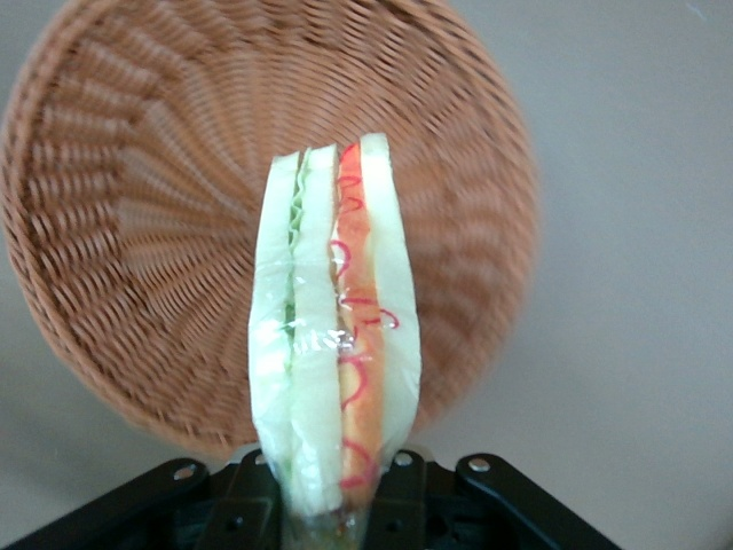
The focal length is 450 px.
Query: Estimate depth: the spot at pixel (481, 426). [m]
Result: 0.319 m.
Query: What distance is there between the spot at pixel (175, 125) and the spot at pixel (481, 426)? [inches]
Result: 11.3 in.
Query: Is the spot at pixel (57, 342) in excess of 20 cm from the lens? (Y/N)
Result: Y.
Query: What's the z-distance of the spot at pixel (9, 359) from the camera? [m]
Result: 0.327 m.
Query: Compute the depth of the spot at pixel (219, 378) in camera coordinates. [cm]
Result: 30.1 cm.
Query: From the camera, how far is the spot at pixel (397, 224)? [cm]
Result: 14.8 cm.
